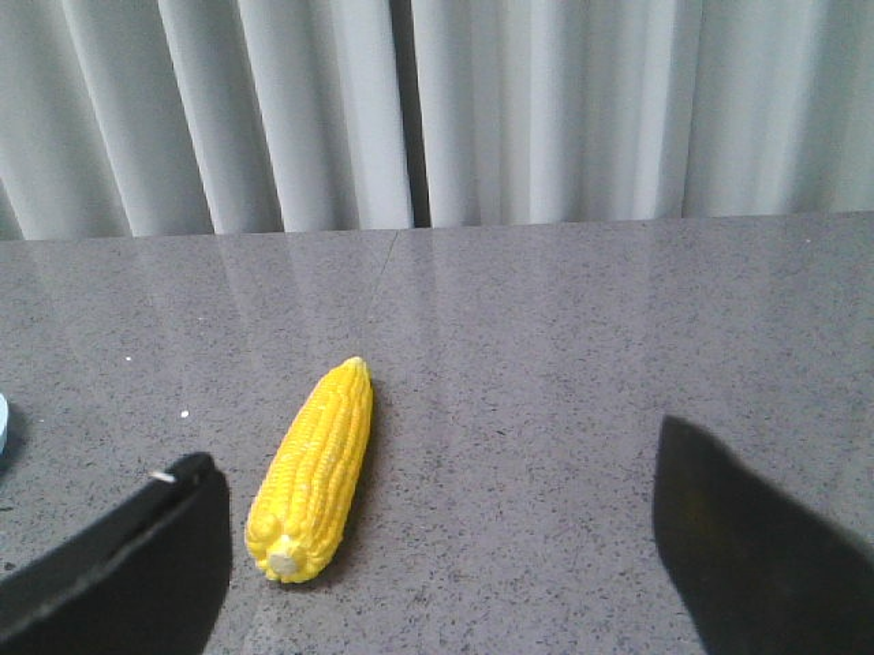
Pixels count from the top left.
[INFO] the corn at (317, 468) - width: 50 mm.
[INFO] range to the corn at (317, 468): 365 mm.
